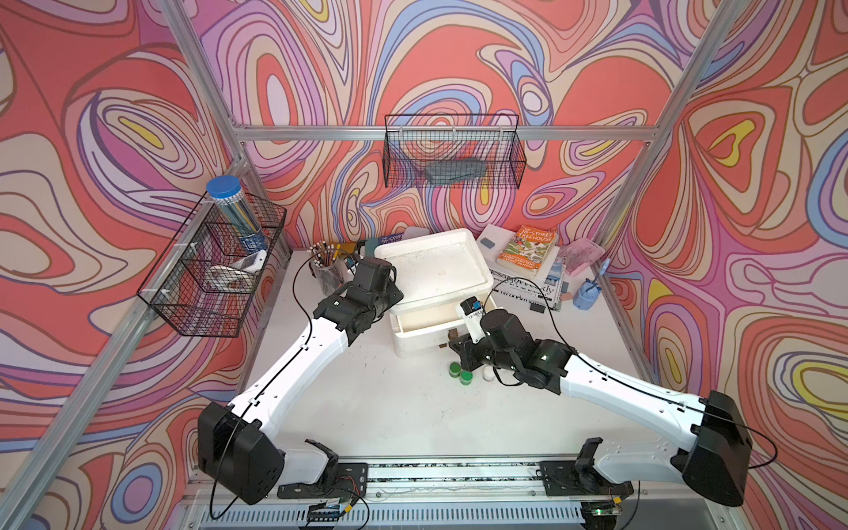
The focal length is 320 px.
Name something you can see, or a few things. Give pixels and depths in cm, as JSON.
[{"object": "orange cover book", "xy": [527, 250], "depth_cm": 105.0}, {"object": "blue small cup", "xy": [586, 292], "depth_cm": 100.2}, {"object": "mesh pencil cup", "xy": [323, 255], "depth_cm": 99.7}, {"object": "grey object in basket", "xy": [460, 168], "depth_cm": 101.9}, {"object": "blue lid pencil tube", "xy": [226, 191], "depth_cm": 70.0}, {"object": "white object in left basket", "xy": [239, 276], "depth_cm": 72.1}]
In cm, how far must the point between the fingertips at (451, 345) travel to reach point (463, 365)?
10.3
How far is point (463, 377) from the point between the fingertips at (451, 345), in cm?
15.6
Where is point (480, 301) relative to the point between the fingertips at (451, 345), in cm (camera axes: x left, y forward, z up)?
-5.3, -10.2, 11.3
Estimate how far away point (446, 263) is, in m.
0.878
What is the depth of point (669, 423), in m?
0.432
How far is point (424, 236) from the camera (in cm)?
87.4
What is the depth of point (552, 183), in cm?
105.9
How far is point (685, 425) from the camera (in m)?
0.424
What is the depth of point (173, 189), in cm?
71.6
